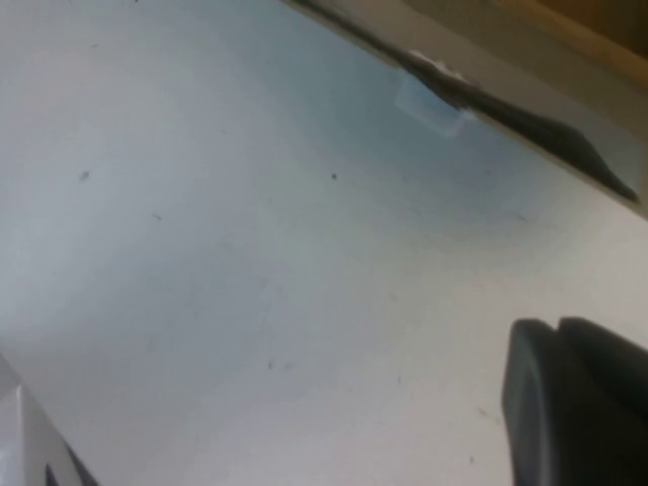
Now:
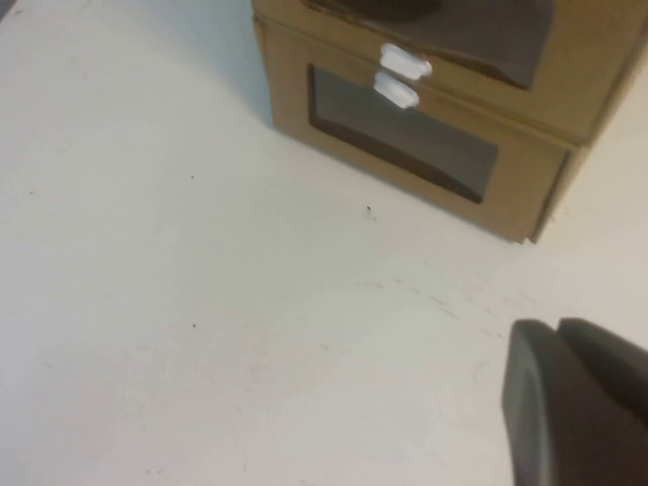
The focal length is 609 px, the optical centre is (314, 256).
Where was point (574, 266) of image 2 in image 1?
out of view
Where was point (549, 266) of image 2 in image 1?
out of view
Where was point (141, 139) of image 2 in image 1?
out of view
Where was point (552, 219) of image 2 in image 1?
out of view
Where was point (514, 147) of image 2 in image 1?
out of view
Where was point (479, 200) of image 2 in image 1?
out of view
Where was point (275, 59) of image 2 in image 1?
out of view
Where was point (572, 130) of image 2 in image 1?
out of view
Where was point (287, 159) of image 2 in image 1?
out of view
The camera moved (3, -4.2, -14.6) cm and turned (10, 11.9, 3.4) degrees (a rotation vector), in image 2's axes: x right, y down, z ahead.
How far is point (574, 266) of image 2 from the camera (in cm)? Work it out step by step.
In image 1: out of view, so can't triangulate
Depth ≈ 53.0 cm
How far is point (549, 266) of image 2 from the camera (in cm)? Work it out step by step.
In image 1: out of view, so can't triangulate
Depth ≈ 53.3 cm
